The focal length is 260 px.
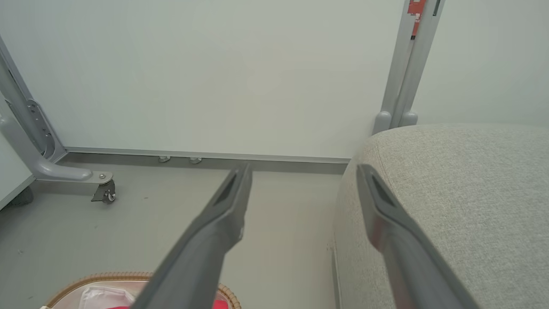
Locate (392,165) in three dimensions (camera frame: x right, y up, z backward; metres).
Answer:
(0.154, -0.014, -0.332)

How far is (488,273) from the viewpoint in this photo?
19.6 centimetres

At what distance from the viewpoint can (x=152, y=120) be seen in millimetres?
740

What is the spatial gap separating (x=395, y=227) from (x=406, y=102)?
2.107ft

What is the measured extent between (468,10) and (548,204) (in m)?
0.456

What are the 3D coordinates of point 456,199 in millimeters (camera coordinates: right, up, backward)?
(188, -47, -256)

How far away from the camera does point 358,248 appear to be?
31.3 cm

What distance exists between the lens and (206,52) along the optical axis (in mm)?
611

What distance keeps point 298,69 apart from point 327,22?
12.0cm

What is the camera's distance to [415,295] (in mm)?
59

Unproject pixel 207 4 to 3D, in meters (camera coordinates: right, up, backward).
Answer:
(-0.139, 0.315, -0.549)

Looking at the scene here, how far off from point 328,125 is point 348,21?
25.3 centimetres

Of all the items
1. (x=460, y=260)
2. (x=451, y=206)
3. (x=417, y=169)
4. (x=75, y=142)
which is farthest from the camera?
(x=75, y=142)

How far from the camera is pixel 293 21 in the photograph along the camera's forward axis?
550 millimetres

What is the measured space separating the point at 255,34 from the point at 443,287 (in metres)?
0.602

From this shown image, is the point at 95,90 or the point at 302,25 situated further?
the point at 95,90

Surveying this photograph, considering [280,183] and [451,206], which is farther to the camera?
[280,183]

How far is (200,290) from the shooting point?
6.7 centimetres

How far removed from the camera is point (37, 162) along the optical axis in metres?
0.697

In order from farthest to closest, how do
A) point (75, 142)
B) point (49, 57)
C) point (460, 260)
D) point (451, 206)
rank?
point (75, 142), point (49, 57), point (451, 206), point (460, 260)

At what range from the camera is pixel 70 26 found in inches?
23.89

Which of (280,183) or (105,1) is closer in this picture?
(105,1)

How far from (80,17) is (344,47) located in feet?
1.946
